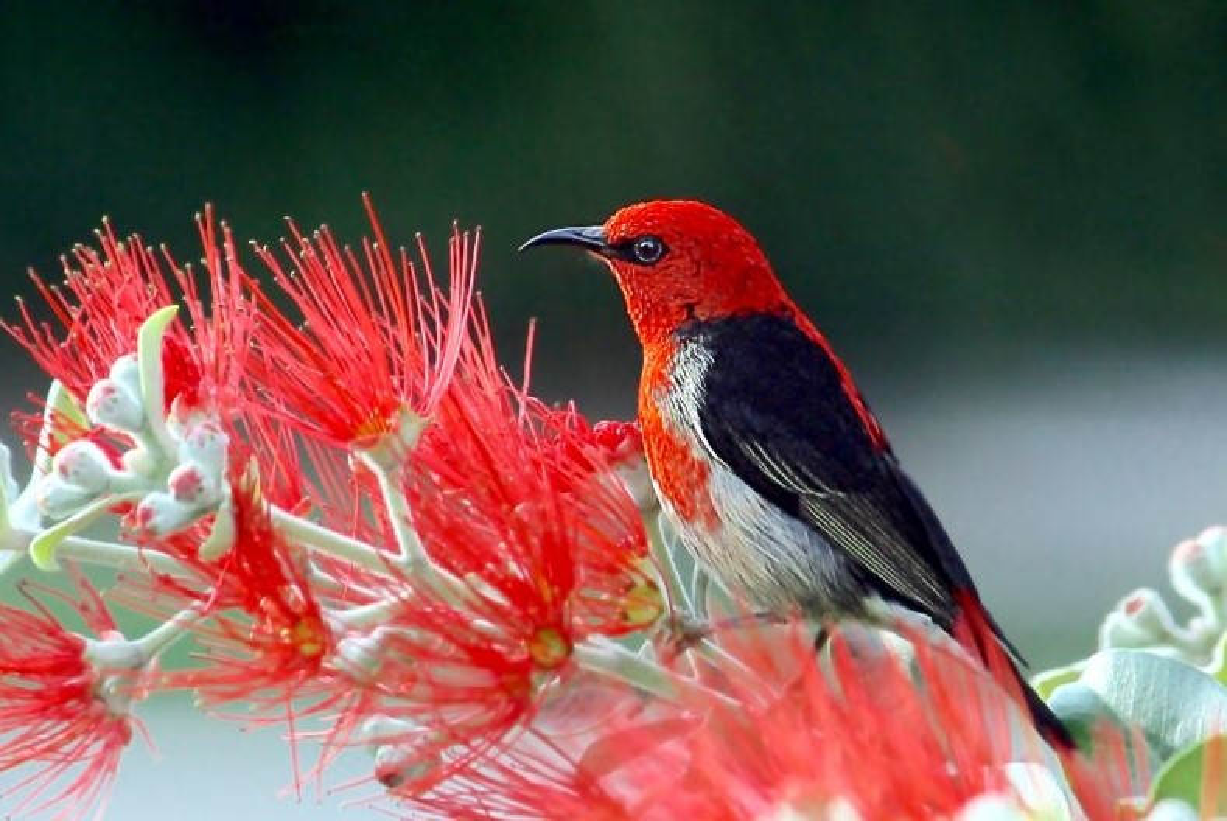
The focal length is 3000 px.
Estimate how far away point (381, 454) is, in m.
0.331
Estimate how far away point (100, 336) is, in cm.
34.1
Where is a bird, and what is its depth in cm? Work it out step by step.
Location: (776, 437)
Edge pixels: (613, 218), (1056, 745)
Apparent size = √((1056 - 613)² + (745 - 218)²) = 688 px
True size ≈ 9.4 cm
Distance from the camera = focal length · true size / apparent size = 3000 · 9.4 / 688 = 41.0 cm
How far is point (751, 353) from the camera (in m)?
0.415
